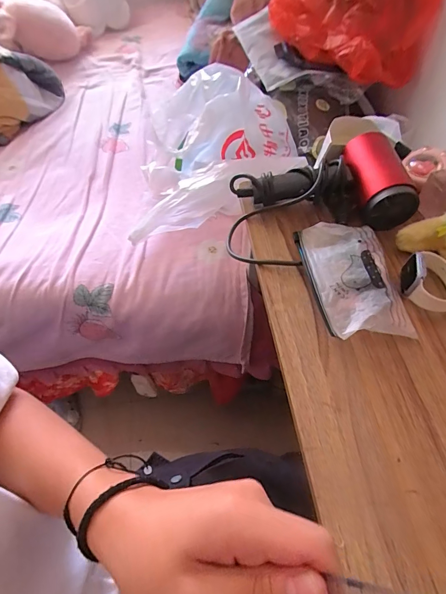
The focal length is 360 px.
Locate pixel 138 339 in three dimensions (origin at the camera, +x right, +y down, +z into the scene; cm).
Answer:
(-16.7, 8.5, 71.0)

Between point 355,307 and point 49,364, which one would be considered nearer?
point 355,307

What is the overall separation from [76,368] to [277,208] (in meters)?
0.582

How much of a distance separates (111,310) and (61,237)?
0.675ft

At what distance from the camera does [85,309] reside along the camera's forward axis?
25.87 inches

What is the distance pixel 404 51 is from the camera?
83.4 centimetres

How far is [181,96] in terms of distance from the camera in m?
0.771

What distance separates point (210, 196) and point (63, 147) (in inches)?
21.68

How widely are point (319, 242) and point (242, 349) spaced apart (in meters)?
0.313

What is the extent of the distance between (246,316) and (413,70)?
721mm

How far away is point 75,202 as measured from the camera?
81.8 cm

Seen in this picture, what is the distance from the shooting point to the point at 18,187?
2.860 feet

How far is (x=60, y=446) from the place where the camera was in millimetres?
285

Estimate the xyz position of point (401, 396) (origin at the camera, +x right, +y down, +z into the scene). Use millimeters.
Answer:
(176, 98, 353)

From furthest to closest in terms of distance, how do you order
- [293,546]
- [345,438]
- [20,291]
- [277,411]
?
1. [277,411]
2. [20,291]
3. [345,438]
4. [293,546]

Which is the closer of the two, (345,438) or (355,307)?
(345,438)

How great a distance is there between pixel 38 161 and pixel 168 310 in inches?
23.41

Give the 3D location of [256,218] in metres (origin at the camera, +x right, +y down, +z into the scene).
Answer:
(0.046, -0.109, 0.498)

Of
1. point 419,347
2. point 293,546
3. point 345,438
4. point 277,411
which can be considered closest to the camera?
point 293,546

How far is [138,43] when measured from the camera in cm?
135.5

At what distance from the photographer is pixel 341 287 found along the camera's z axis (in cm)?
40.1

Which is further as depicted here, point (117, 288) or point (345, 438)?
point (117, 288)

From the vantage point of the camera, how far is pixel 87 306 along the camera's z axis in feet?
2.145
